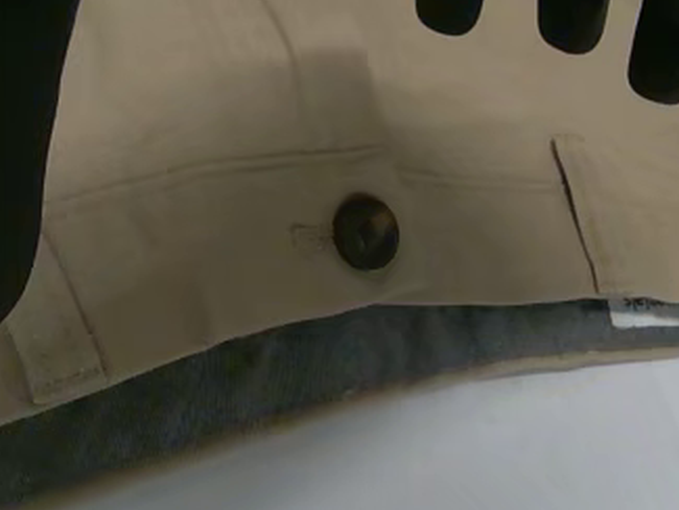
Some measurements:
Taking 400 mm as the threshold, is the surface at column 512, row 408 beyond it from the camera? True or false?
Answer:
false
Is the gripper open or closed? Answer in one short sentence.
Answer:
The gripper is open.
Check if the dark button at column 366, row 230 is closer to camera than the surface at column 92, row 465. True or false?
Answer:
false
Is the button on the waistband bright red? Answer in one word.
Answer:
No
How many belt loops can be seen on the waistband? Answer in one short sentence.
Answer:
Two belt loops can be seen.
